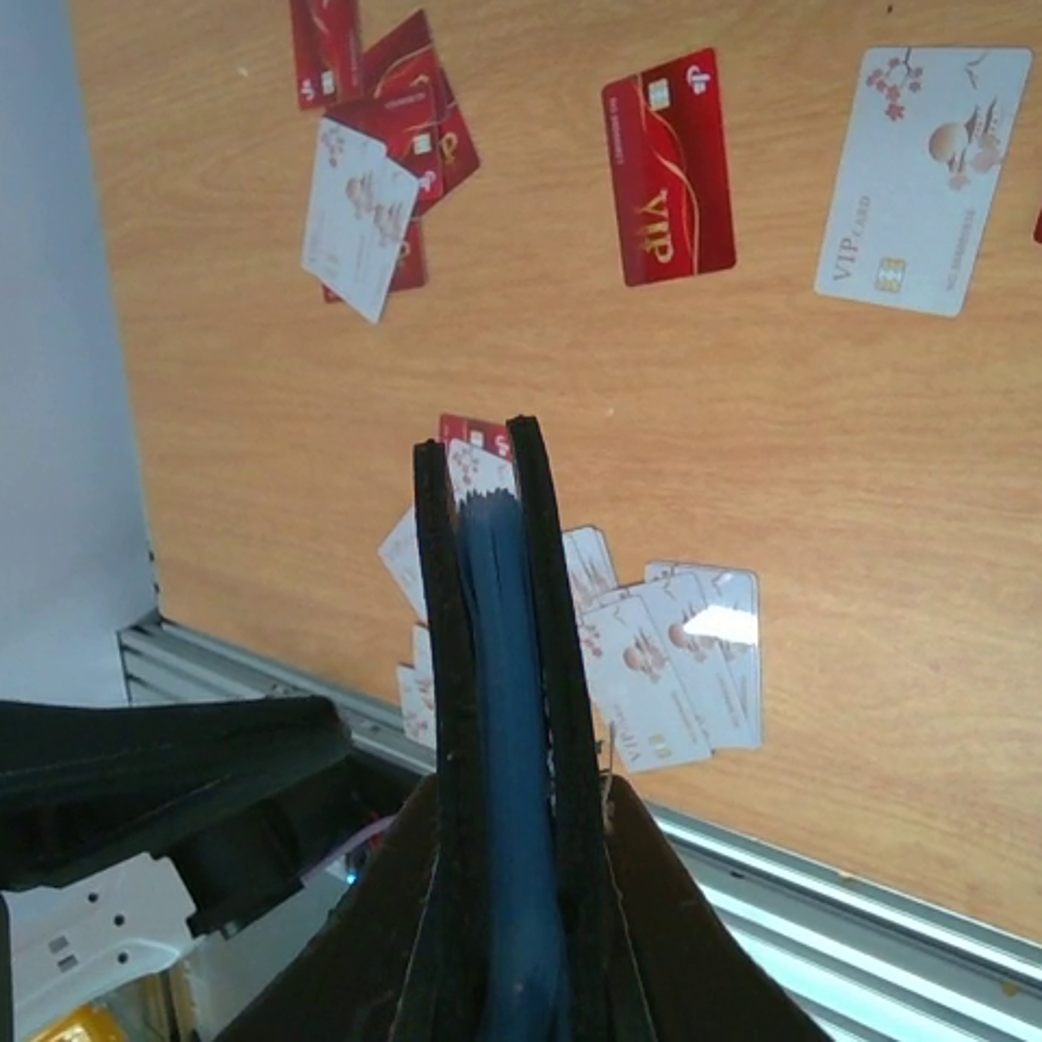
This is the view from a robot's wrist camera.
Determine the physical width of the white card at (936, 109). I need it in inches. Maybe 2.1 in.
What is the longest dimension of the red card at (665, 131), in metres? Roughly 0.084 m.
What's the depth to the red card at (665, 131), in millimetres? Depth: 351 mm.
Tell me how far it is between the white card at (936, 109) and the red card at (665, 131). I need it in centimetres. Roughly 10.5 cm in a straight line.
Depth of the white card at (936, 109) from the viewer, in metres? The camera is 0.289 m from the white card at (936, 109).
